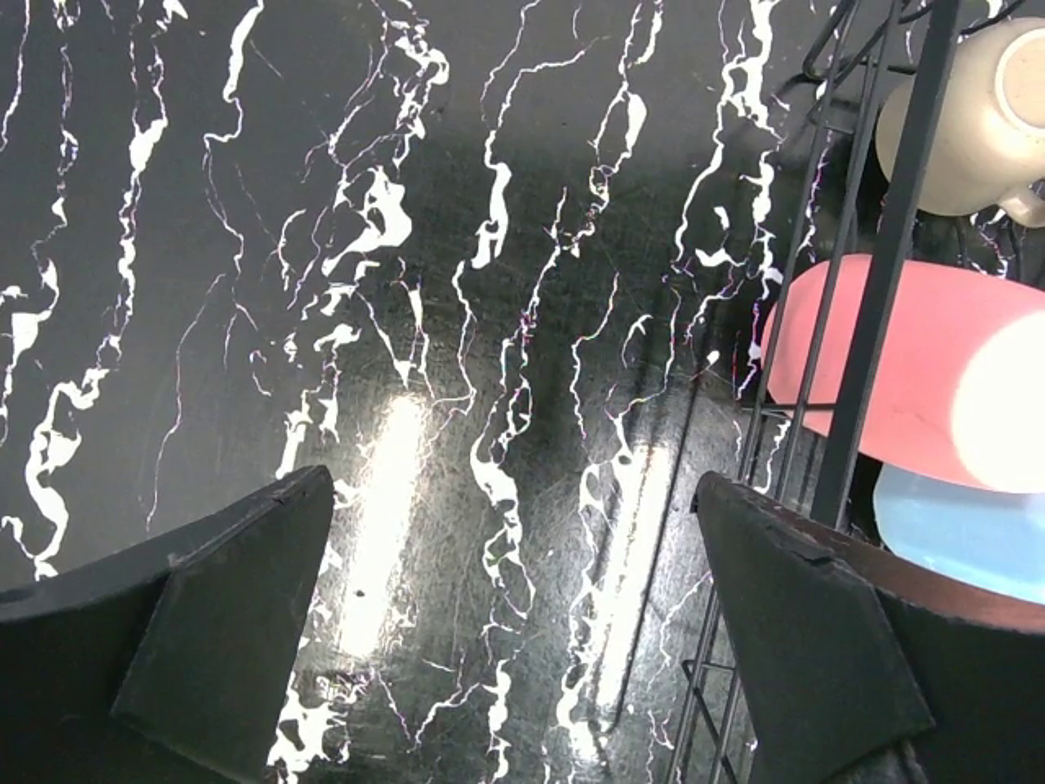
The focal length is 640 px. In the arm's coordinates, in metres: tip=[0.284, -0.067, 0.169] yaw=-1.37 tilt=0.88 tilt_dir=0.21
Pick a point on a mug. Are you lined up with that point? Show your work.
Mug: at (988, 142)
Going straight down, the gripper lands at: (521, 443)
Offset right in the picture ~ 0.172 m
Offset up in the picture ~ 0.118 m
Picture right, in the arm's axes = (cos(yaw), sin(yaw)) = (cos(-1.37), sin(-1.37)) = (0.199, -0.980)
Picture up, in the arm's axes = (-sin(yaw), cos(yaw)) = (0.980, 0.199)
Move = offset right * picture right + offset up * picture up = 0.172 * (0.199, -0.980) + 0.118 * (0.980, 0.199) = (0.150, -0.145) m
Target = tip + move = (0.284, -0.067) + (0.150, -0.145) = (0.434, -0.212) m
Length of the move = sqrt(0.150**2 + (-0.145)**2) = 0.209 m
Lined up (within 0.02 m)? 0.209 >= 0.02, so no
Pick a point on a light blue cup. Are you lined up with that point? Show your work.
Light blue cup: at (982, 538)
Going straight down, the gripper lands at: (521, 443)
Offset right in the picture ~ 0.158 m
Offset up in the picture ~ -0.026 m
Picture right, in the arm's axes = (cos(yaw), sin(yaw)) = (cos(-1.37), sin(-1.37)) = (0.199, -0.980)
Picture up, in the arm's axes = (-sin(yaw), cos(yaw)) = (0.980, 0.199)
Move = offset right * picture right + offset up * picture up = 0.158 * (0.199, -0.980) + (-0.026) * (0.980, 0.199) = (0.006, -0.160) m
Target = tip + move = (0.284, -0.067) + (0.006, -0.160) = (0.290, -0.227) m
Length of the move = sqrt(0.006**2 + (-0.160)**2) = 0.160 m
Lined up (within 0.02 m)? 0.160 >= 0.02, so no
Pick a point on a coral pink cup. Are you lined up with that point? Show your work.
Coral pink cup: at (956, 417)
Going straight down, the gripper lands at: (521, 443)
Offset right in the picture ~ 0.119 m
Offset up in the picture ~ 0.015 m
Picture right, in the arm's axes = (cos(yaw), sin(yaw)) = (cos(-1.37), sin(-1.37)) = (0.199, -0.980)
Picture up, in the arm's axes = (-sin(yaw), cos(yaw)) = (0.980, 0.199)
Move = offset right * picture right + offset up * picture up = 0.119 * (0.199, -0.980) + 0.015 * (0.980, 0.199) = (0.038, -0.114) m
Target = tip + move = (0.284, -0.067) + (0.038, -0.114) = (0.322, -0.181) m
Length of the move = sqrt(0.038**2 + (-0.114)**2) = 0.120 m
Lined up (within 0.02 m)? 0.120 >= 0.02, so no
